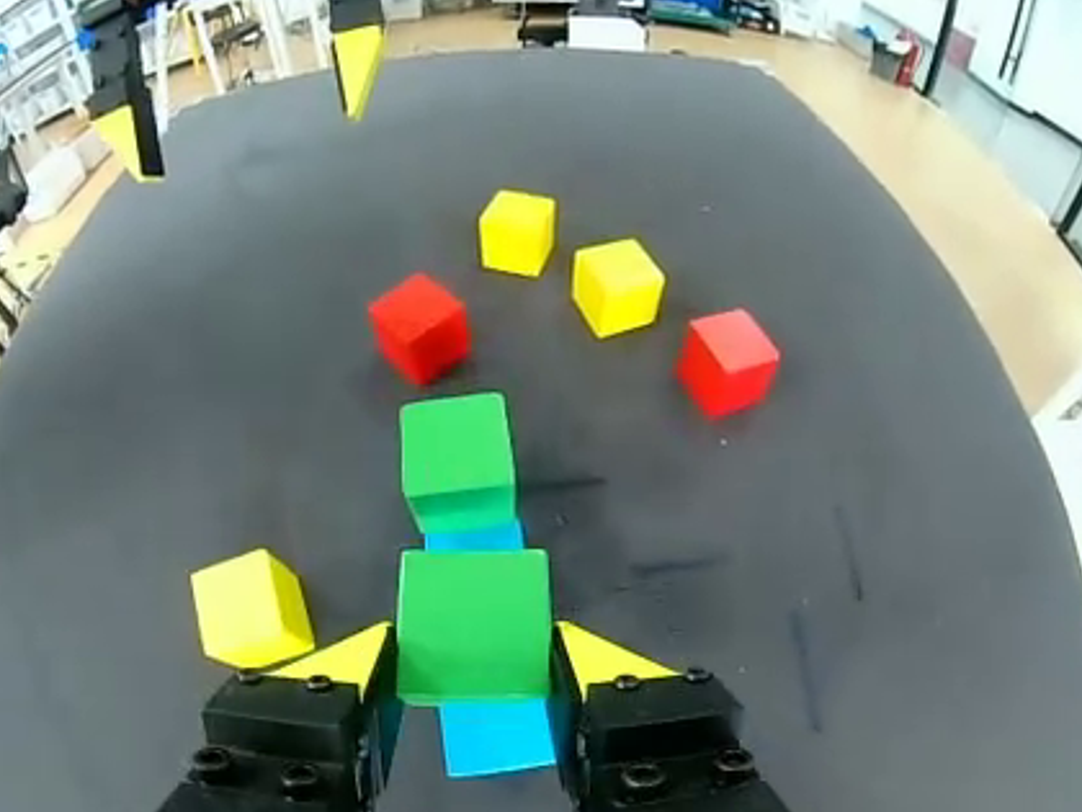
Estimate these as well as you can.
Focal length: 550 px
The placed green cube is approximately 3.0 centimetres in width.
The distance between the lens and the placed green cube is 14.7 centimetres.
